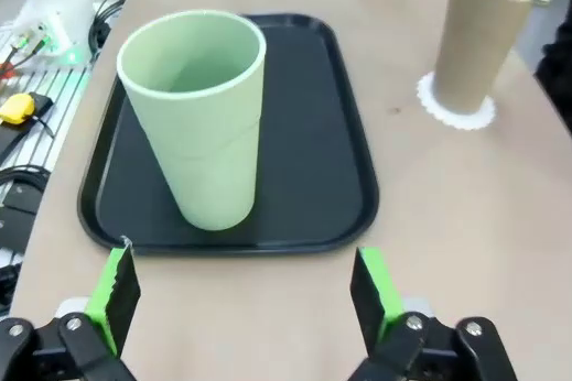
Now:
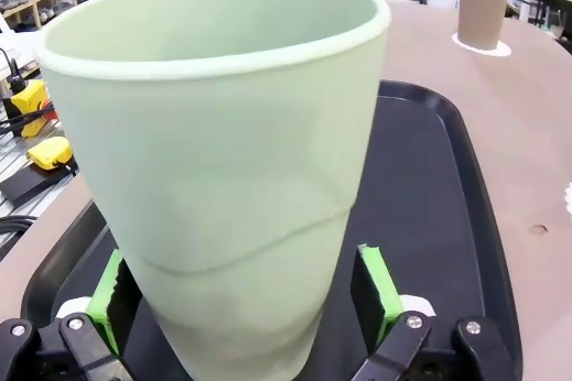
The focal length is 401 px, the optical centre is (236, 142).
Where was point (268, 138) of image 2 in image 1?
[227, 106]
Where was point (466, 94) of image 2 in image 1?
[343, 13]
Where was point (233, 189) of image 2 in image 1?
[217, 124]
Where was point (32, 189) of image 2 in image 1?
[10, 144]
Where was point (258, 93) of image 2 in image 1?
[224, 95]
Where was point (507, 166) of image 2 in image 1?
[371, 69]
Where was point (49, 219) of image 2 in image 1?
[64, 160]
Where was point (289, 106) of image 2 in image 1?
[233, 96]
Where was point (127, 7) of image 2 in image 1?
[140, 42]
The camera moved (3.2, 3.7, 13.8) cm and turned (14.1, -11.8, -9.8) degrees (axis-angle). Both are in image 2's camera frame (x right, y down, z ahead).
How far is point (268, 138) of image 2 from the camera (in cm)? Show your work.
Same point in image 1: (227, 106)
Lens distortion: small
With the camera's turn undone = (227, 106) rotated by (-14.1, 11.8, 9.8) degrees = (309, 212)
Parallax in y = 212 - 138 = 74 px
Pixels from centre = 212 - 142 = 70 px
Depth = (focal length · move down - pixels from centre · move ahead) / parallax = (401 · 3.7 - 70 · 13.8) / 74 = (1483.7 - 966) / 74 = 517.7 / 74 = 7.0 cm
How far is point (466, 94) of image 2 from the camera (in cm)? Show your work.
Same point in image 1: (343, 13)
Lens distortion: too large to triangulate
Estimated depth ≈ 38.4 cm
